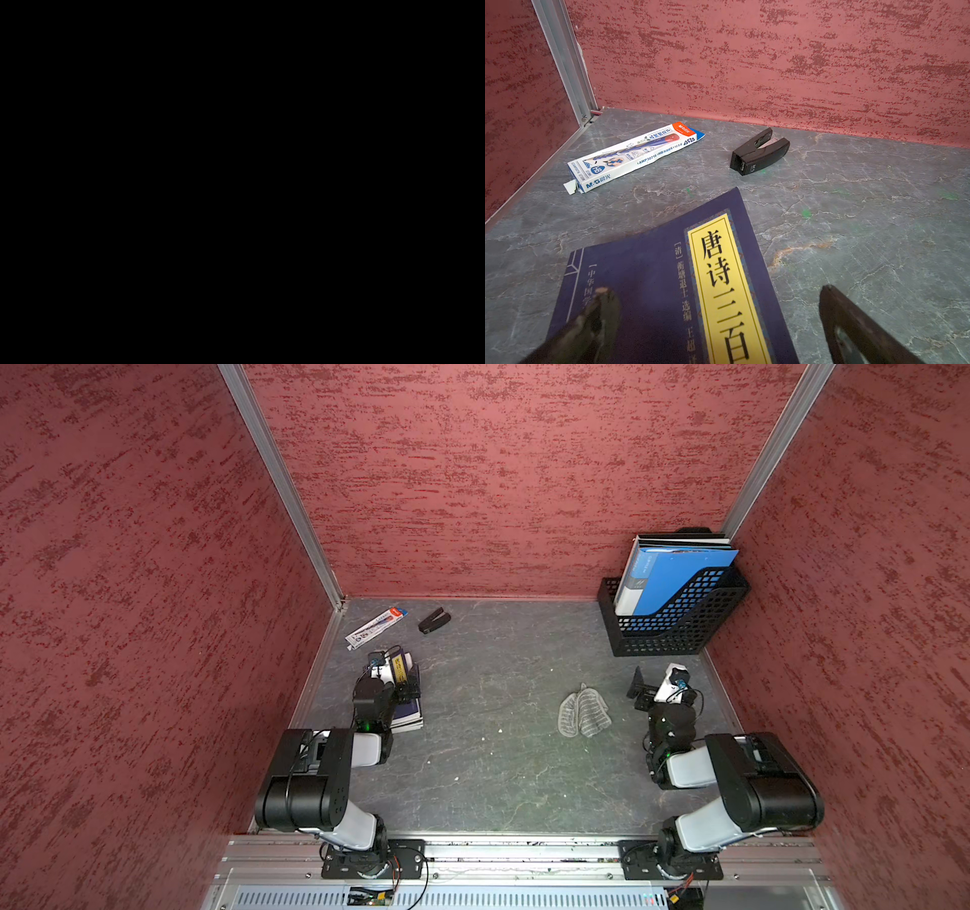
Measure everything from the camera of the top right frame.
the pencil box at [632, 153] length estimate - 18.6 cm
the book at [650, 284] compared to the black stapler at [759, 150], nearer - the book
